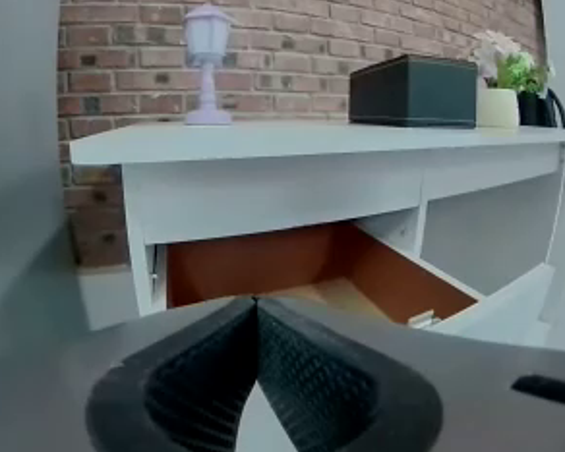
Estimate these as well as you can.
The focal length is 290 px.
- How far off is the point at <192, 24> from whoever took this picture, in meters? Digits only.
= 0.337
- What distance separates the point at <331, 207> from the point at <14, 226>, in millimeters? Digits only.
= 464
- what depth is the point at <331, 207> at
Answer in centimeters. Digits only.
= 28.5
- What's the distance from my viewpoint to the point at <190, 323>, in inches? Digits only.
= 3.6
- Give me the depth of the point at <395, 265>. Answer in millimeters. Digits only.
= 354
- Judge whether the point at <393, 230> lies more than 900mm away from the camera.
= No.
